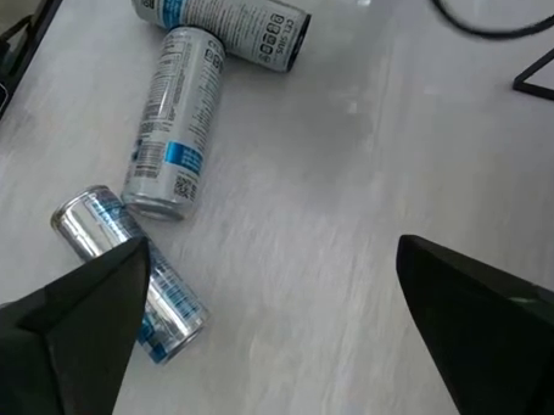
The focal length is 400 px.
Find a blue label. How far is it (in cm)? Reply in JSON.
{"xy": [183, 157], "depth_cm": 30.3}
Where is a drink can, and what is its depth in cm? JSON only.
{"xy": [180, 108], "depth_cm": 31.4}
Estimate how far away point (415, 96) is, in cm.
38.0
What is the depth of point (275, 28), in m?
0.335
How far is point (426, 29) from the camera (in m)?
0.400
